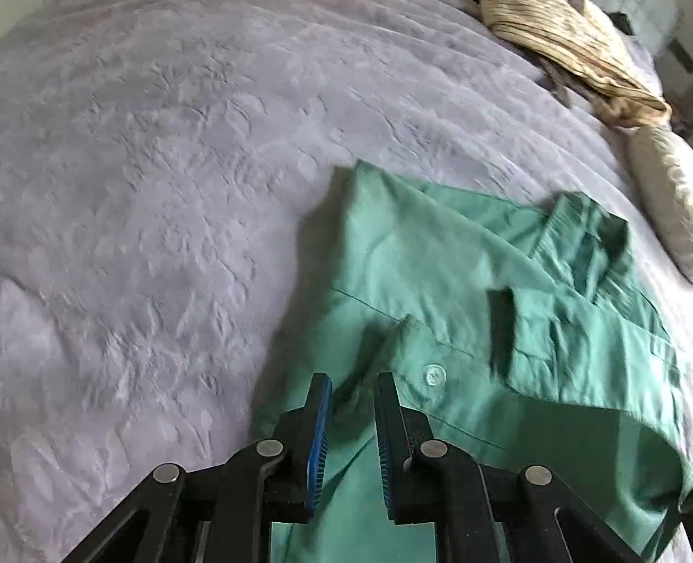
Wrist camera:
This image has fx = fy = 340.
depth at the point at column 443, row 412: 21 cm
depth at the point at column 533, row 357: 24 cm
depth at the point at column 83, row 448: 14 cm
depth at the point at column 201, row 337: 19 cm
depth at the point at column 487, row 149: 32 cm
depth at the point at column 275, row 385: 20 cm
